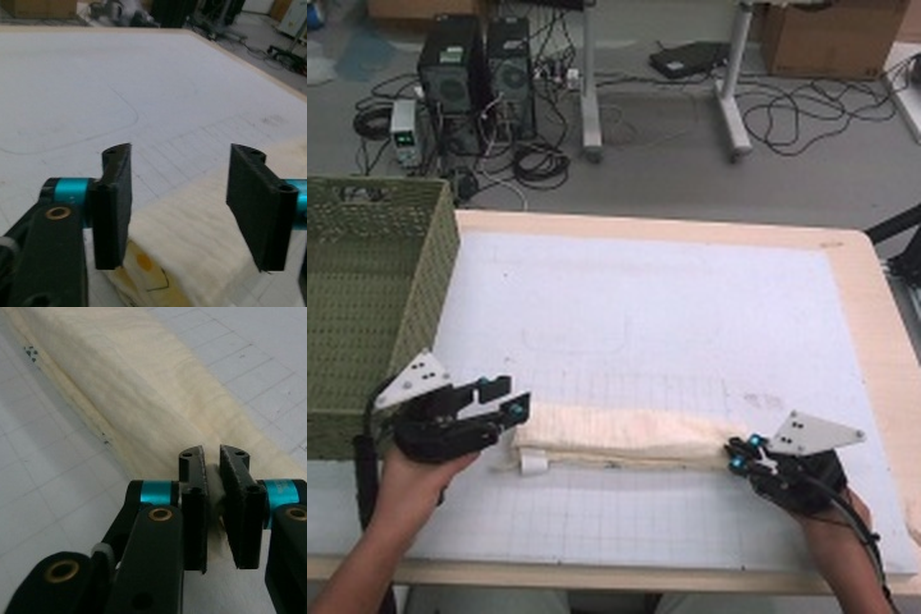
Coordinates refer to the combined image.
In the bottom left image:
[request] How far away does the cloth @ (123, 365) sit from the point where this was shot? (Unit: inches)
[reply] Maybe 5.3 in.
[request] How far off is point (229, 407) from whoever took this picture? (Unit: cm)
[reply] 13.2 cm, roughly.
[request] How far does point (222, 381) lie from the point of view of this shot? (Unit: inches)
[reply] About 6.7 in.
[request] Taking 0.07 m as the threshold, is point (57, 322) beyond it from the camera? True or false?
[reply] True
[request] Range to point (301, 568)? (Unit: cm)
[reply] It's roughly 5.2 cm from the lens.
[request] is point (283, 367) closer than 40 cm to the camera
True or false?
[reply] True
